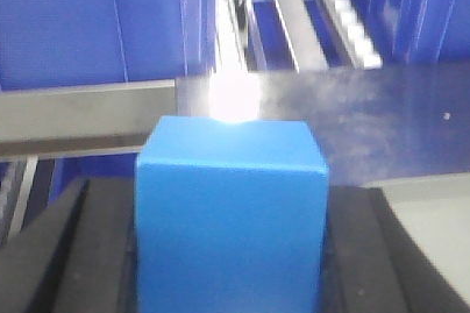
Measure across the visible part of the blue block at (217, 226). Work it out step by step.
Actual span ≈ 3.4 cm
Opposite edges: (136, 223), (323, 231)
Apparent span = √((323 - 136)² + (231 - 223)²) = 187 px
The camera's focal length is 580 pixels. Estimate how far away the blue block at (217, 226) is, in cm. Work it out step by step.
Distance from the camera = focal length · actual span / apparent span = 580 · 3.4 / 187 = 10.5 cm
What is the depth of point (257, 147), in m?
0.11
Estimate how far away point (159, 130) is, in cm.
12.1
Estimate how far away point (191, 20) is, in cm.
58.6
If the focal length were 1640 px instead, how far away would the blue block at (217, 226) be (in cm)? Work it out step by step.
Distance from the camera = focal length · actual span / apparent span = 1640 · 3.4 / 187 = 29.8 cm
